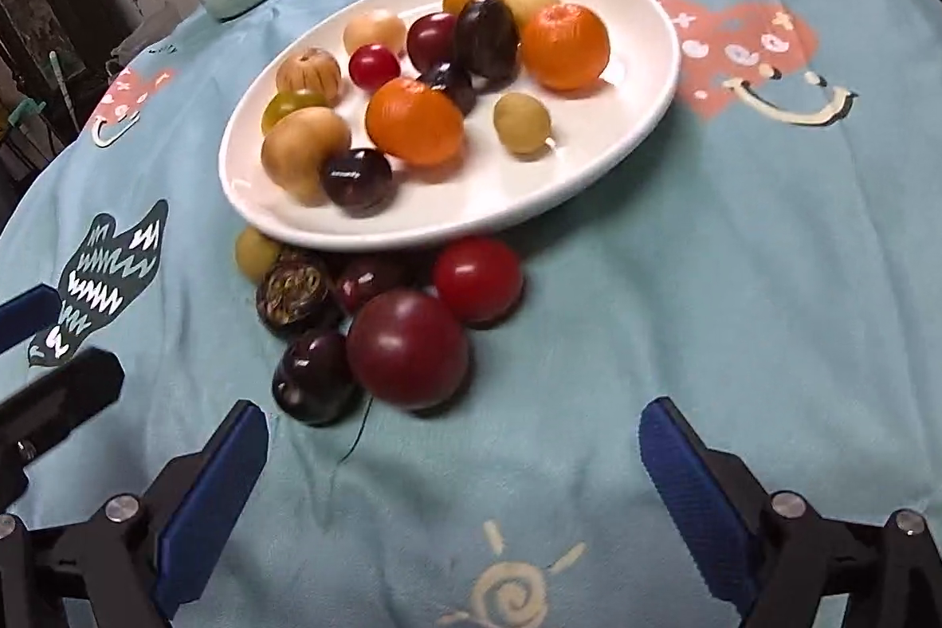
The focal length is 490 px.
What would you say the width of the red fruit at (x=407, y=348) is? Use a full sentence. In reality, the red fruit at (x=407, y=348) is 1.4 in wide.
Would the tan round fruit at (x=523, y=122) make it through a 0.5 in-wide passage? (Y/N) N.
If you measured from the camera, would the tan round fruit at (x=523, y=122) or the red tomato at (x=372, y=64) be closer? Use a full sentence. Of the tan round fruit at (x=523, y=122) and the red tomato at (x=372, y=64), the shallower in depth is the tan round fruit.
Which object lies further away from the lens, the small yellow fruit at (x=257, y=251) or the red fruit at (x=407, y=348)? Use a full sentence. Looking at the small yellow fruit at (x=257, y=251) and the red fruit at (x=407, y=348), the one further back is the small yellow fruit.
